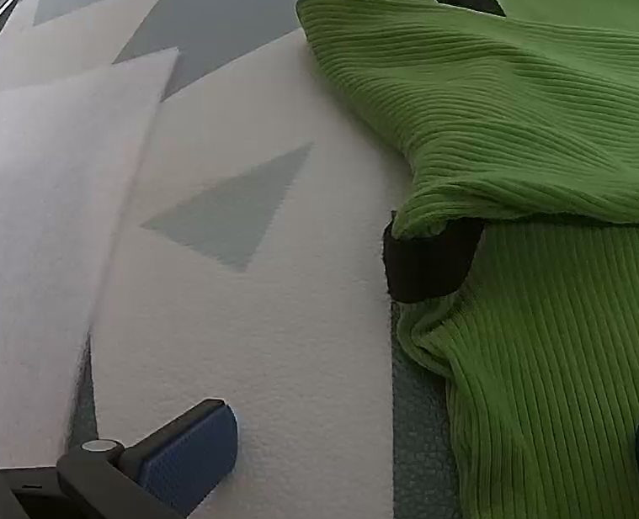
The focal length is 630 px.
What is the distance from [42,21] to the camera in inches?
12.35

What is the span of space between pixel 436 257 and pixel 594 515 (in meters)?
0.08

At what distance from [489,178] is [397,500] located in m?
0.08

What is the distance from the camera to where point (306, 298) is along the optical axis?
0.18 m

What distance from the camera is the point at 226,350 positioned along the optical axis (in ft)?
0.56

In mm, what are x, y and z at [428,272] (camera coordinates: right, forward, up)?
(28, 161, -3)

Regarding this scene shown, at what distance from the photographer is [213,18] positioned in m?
0.28

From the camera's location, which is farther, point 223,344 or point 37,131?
point 37,131

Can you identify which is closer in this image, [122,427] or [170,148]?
[122,427]

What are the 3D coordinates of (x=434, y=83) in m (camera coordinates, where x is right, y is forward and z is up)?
(0.037, 0.197, 0.058)

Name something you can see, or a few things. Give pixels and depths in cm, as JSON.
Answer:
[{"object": "patterned table cover", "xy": [231, 212], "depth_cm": 20.0}]

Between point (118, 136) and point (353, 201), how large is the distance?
0.10 meters

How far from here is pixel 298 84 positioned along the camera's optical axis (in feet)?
0.77

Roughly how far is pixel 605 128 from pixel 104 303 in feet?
0.56

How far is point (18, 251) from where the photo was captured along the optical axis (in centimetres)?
20.6

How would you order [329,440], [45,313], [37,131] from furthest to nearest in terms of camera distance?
[37,131] > [45,313] > [329,440]

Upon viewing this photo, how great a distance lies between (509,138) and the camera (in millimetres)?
171

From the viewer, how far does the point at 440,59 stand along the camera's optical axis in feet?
0.69
